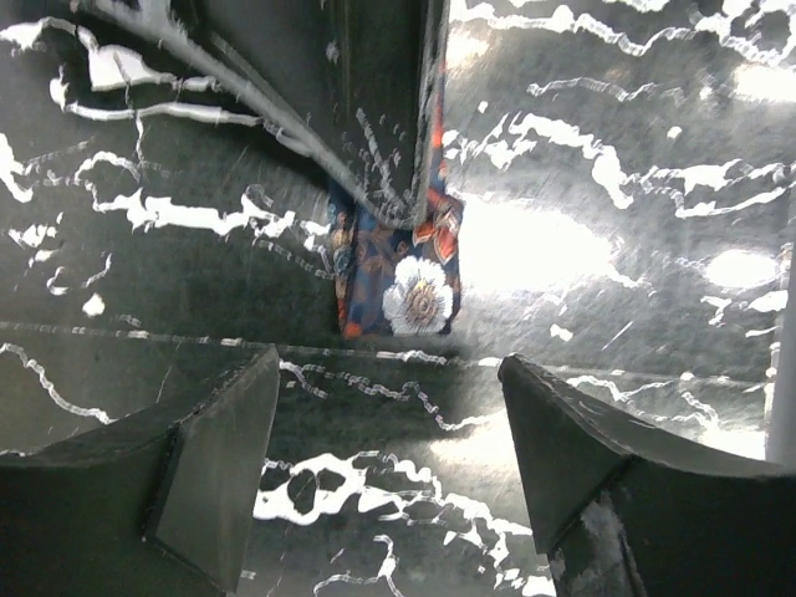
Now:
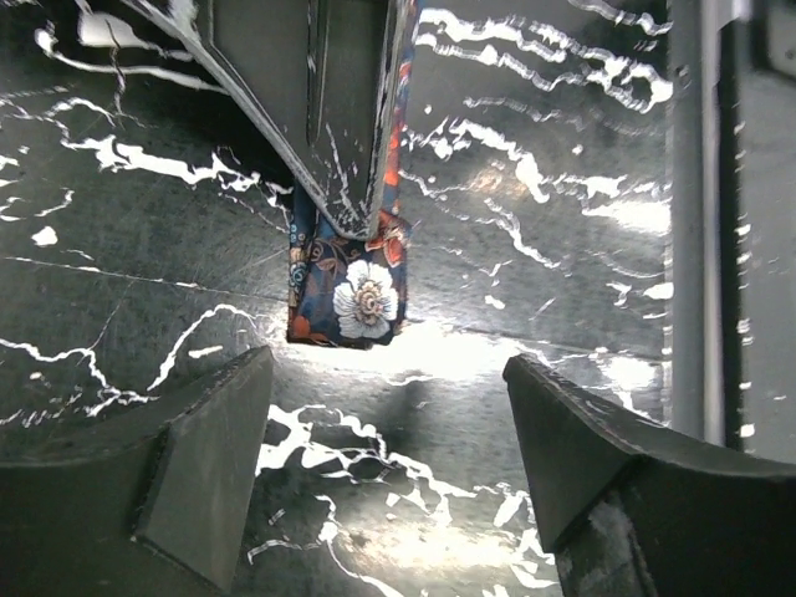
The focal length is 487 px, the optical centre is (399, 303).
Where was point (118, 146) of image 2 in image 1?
[147, 199]
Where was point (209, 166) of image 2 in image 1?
[240, 210]
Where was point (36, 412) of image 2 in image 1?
hidden
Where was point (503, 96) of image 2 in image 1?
[578, 75]
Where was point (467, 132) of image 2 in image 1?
[531, 130]
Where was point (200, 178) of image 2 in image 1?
[232, 227]
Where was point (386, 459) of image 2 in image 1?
[442, 500]
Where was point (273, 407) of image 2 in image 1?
[326, 455]
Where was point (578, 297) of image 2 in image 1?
[665, 317]
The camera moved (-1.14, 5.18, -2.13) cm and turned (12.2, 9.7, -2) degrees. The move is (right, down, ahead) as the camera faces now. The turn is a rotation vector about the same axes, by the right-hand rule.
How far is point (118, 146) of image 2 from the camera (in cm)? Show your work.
In image 1: (147, 199)
Lens distortion: small
With the camera's turn undone = (147, 199) rotated by (-12.2, -9.7, 2) degrees = (42, 288)
Disparity in y = 288 - 146 = 142 px
Pixels from centre = 288 - 303 = -15 px
Depth = (focal length * move down - pixels from centre * move ahead) / disparity = (487 * 5.18 - (-15) * (-2.13)) / 142 = (2522.66 - 31.95) / 142 = 2490.71 / 142 = 17.5 cm
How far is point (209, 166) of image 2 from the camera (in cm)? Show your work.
In image 1: (240, 210)
Lens distortion: small
With the camera's turn undone = (240, 210) rotated by (-12.2, -9.7, 2) degrees = (148, 305)
Disparity in y = 305 - 166 = 139 px
Pixels from centre = 305 - 303 = 2 px
Depth = (focal length * move down - pixels from centre * move ahead) / disparity = (487 * 5.18 - 2 * (-2.13)) / 139 = (2522.66 - (-4.26)) / 139 = 2526.92 / 139 = 18.2 cm
